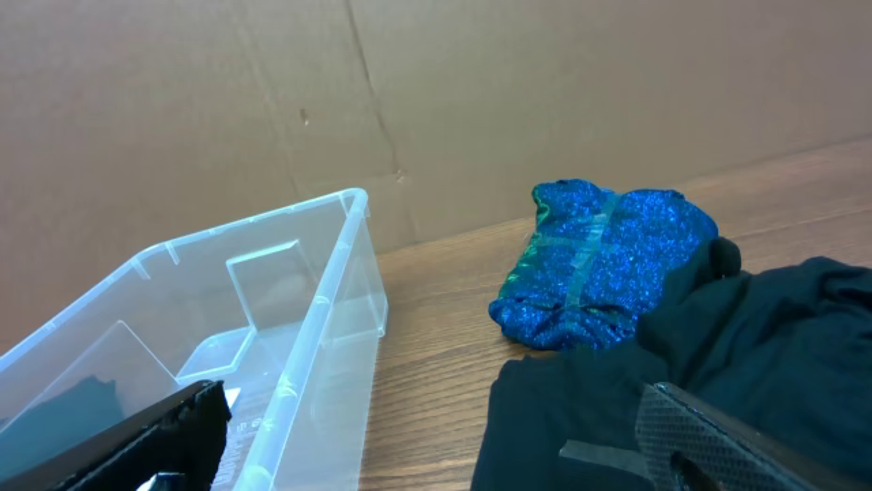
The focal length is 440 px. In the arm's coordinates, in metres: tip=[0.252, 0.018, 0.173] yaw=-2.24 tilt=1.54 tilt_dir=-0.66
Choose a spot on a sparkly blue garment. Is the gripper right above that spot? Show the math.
Sparkly blue garment: at (598, 266)
Where the gripper would land: below the image
Error right in the image ~ 0.103 m
Error up in the image ~ 0.264 m
Image right, in the arm's axes = (cos(yaw), sin(yaw)) = (cos(-2.24), sin(-2.24)) = (-0.620, -0.784)
Image up, in the arm's axes = (-sin(yaw), cos(yaw)) = (0.784, -0.620)
Move = error right * image right + error up * image up = 0.103 * (-0.620, -0.784) + 0.264 * (0.784, -0.620) = (0.143, -0.244) m
New position = tip + move = (0.252, 0.018) + (0.143, -0.244) = (0.395, -0.226) m
Distance to move = sqrt(0.143**2 + (-0.244)**2) = 0.283 m
Lined up (within 0.02 m)? 0.283 >= 0.02, so no
